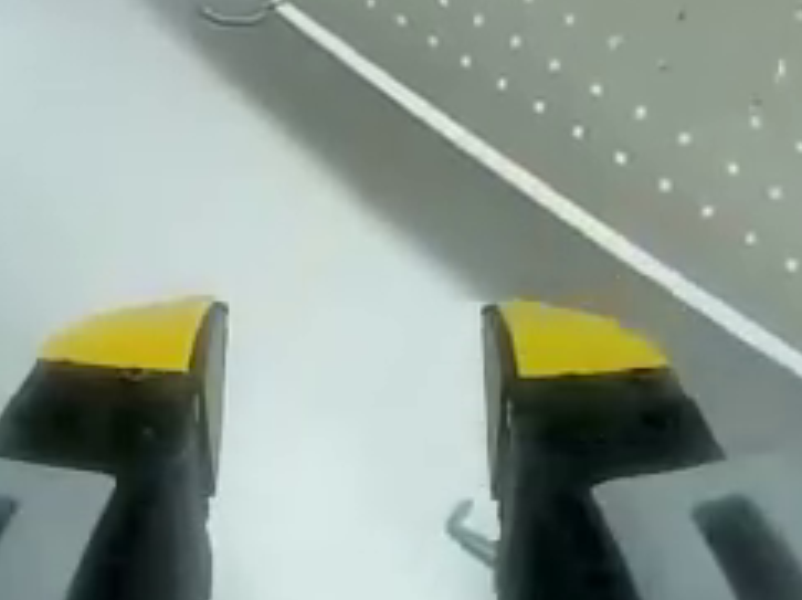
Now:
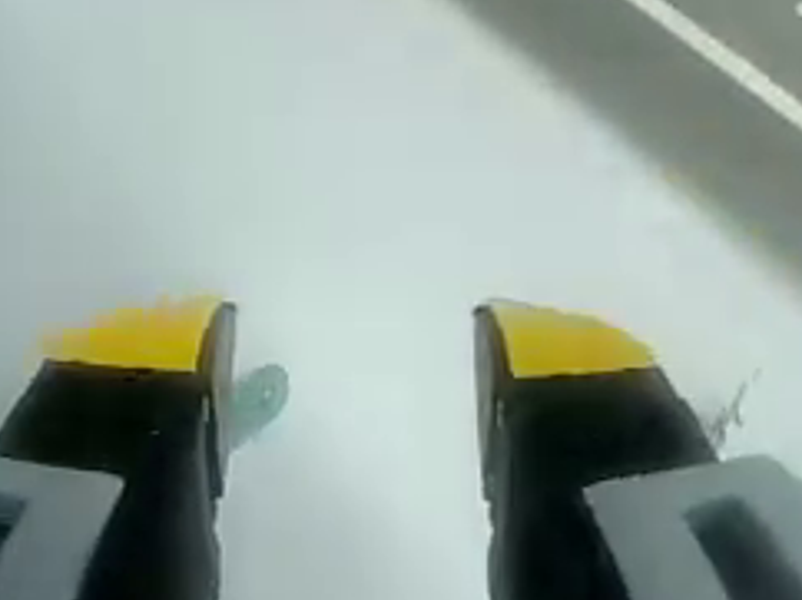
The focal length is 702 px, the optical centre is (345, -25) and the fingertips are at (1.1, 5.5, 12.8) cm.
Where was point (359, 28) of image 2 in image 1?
[253, 208]
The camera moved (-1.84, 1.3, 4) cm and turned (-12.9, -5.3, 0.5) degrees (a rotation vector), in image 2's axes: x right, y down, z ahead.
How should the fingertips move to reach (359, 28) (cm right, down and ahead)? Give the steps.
In image 1: (253, 208)
Lens distortion: too large to triangulate
Estimated depth ~ 29.4 cm
Right of the camera = (x - centre x) * depth / focal length = (359 - 345) * 29.4 / 702 = 0.6 cm
Down from the camera = (y - centre y) * depth / focal length = (28 - (-25)) * 29.4 / 702 = 2.2 cm
Offset = (right, down, depth) - fingertips = (0.6, 2.2, 29.4) - (1.1, 5.5, 12.8) = (-0.5, -3.3, 16.6) cm
Would closing now pinch that exact spot? no
